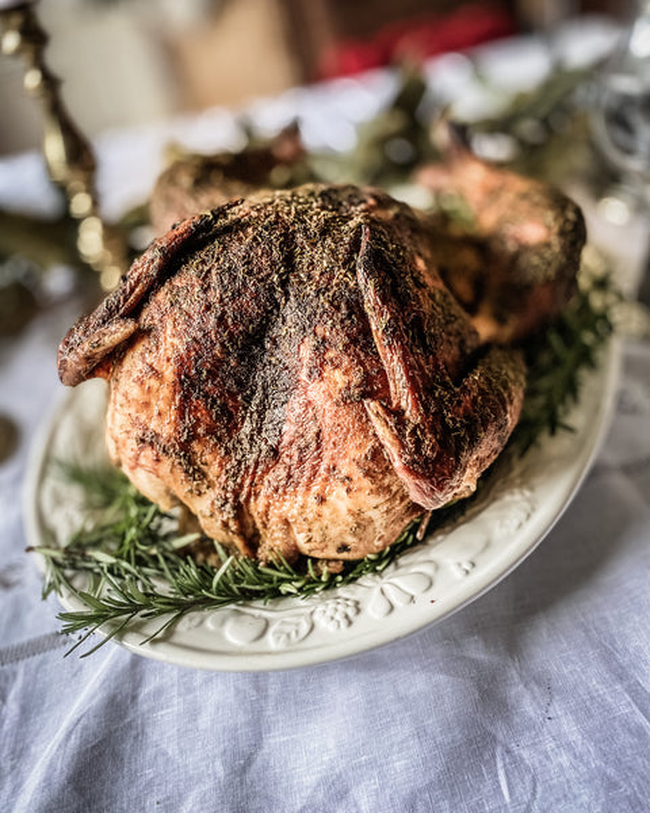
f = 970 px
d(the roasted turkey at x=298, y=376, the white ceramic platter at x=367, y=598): 13.1 cm
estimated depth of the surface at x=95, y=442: 72.4 cm
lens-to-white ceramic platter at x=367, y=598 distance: 54.5 cm
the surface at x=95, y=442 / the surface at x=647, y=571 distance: 40.0 cm
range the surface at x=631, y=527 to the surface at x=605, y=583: 5.1 cm
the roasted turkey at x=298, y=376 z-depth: 54.3 cm
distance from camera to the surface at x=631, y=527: 62.1 cm
